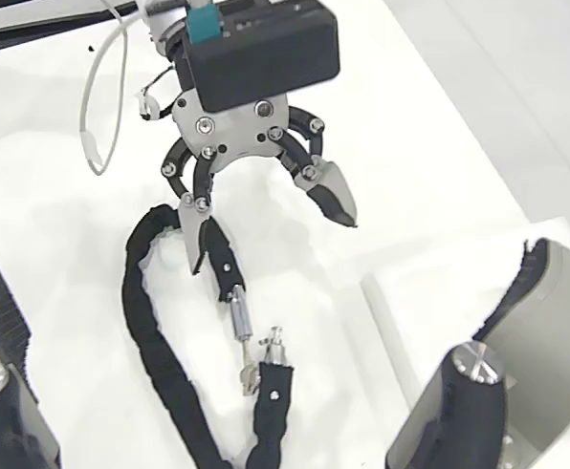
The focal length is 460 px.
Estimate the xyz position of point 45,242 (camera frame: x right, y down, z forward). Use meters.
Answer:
(-0.253, 0.008, 0.463)

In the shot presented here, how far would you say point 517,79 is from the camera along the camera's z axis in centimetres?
140.5

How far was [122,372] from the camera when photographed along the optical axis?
0.417 metres

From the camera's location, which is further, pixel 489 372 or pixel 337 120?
pixel 337 120

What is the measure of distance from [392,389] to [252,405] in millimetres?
129

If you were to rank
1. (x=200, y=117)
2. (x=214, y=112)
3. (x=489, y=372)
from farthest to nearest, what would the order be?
(x=200, y=117), (x=214, y=112), (x=489, y=372)

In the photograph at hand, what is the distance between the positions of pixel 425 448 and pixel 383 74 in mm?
560

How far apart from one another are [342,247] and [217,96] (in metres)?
0.300

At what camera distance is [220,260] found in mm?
446

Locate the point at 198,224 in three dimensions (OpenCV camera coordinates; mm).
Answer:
(-60, -6, 311)

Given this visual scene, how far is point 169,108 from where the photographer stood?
317 millimetres

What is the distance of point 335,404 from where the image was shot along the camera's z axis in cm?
41.9

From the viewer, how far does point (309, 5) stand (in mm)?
202

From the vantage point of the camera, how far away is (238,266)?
44.6 cm

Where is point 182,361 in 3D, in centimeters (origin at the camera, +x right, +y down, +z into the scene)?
(-9.8, 11.9, 42.4)

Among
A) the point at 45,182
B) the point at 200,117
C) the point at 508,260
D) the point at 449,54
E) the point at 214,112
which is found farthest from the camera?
the point at 449,54

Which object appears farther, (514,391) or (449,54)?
(449,54)

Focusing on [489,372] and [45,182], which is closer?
[489,372]

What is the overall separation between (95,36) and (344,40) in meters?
0.325

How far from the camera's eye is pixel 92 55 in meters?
0.561

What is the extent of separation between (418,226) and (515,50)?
126.1cm

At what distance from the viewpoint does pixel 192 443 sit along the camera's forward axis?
383 mm

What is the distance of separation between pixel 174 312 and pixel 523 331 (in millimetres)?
393
